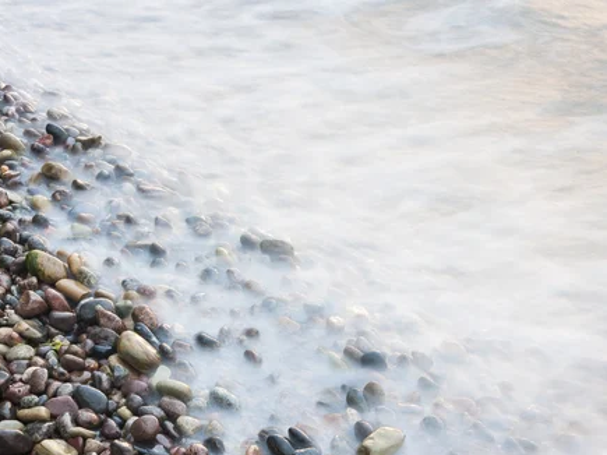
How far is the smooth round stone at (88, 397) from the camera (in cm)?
256.2
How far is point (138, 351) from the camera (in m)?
2.77
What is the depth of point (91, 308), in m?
2.93
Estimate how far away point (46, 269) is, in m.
3.09
